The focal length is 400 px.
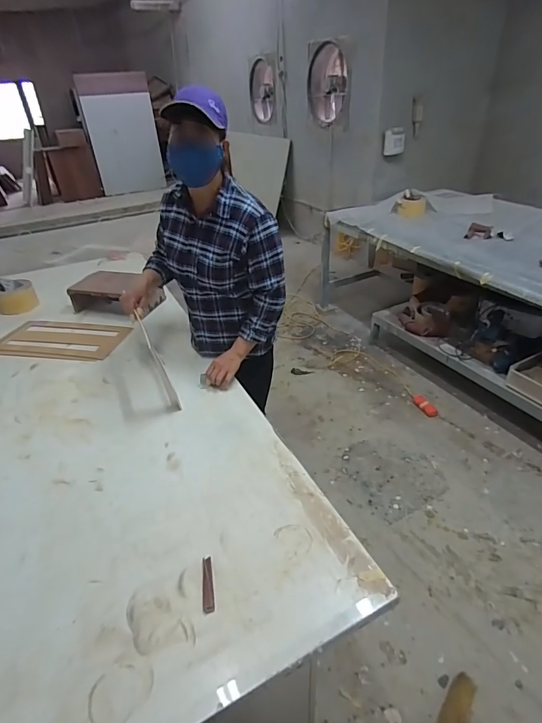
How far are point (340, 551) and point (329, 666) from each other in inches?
30.70

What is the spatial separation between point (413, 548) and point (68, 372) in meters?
1.550

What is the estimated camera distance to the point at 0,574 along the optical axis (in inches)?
33.78

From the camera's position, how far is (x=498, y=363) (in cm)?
219.7

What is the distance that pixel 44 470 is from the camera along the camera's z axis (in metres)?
1.083

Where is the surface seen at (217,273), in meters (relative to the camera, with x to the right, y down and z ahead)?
(-0.171, -0.281, 1.286)

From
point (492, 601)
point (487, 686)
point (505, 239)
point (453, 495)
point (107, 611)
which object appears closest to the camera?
point (107, 611)

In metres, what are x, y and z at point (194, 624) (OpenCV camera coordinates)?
(-0.143, 0.490, 0.747)

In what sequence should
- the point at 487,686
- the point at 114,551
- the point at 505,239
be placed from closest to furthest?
the point at 114,551
the point at 487,686
the point at 505,239

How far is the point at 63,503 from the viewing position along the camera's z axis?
3.249 ft

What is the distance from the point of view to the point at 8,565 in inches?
34.29

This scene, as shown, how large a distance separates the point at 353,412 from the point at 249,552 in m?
1.617

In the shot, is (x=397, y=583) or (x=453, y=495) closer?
(x=397, y=583)

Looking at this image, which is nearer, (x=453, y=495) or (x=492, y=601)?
(x=492, y=601)

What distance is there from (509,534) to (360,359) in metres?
1.443

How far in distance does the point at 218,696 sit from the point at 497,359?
6.924ft

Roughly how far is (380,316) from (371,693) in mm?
2159

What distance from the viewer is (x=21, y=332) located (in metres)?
1.830

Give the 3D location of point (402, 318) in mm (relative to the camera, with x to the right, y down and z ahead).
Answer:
(898, -294, 2737)

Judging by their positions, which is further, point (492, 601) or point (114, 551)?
point (492, 601)

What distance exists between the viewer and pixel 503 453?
2.091m

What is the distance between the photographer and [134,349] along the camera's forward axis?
1.607m

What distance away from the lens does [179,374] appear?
4.722 ft
